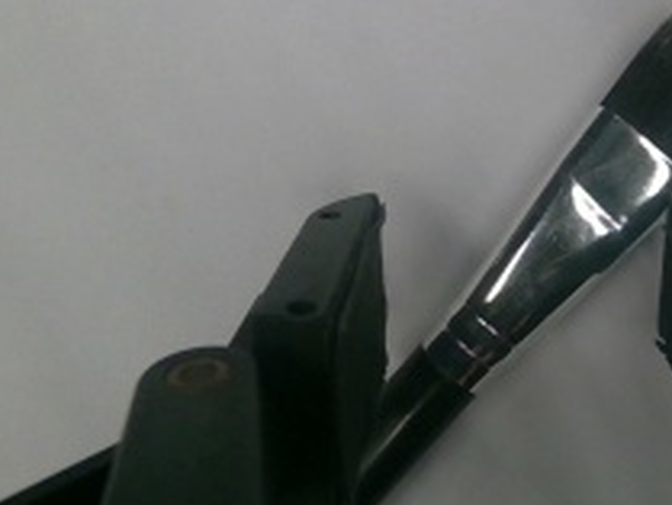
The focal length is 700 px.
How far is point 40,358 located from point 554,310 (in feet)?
0.30

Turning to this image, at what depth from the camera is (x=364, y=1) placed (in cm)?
11.4

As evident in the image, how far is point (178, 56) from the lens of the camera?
12.3 centimetres

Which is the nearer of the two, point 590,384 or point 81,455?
point 590,384

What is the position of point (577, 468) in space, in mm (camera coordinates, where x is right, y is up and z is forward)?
(41, -37, 115)

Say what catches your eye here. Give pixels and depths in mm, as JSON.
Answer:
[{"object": "makeup brush", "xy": [586, 210], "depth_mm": 105}]

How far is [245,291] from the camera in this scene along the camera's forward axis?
0.411 feet

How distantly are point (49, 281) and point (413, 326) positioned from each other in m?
0.06

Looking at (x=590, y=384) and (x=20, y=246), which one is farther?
(x=20, y=246)

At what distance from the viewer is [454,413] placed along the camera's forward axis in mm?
116

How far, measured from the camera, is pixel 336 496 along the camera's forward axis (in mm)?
74

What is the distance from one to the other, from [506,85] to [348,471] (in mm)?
66

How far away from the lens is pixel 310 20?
0.12m

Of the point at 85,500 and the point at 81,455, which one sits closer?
the point at 85,500

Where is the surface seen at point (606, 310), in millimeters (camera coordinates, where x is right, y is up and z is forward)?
(45, -10, 111)

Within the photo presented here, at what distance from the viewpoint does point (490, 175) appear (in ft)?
0.37

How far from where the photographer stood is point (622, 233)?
0.10 metres

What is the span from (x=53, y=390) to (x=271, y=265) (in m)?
0.05
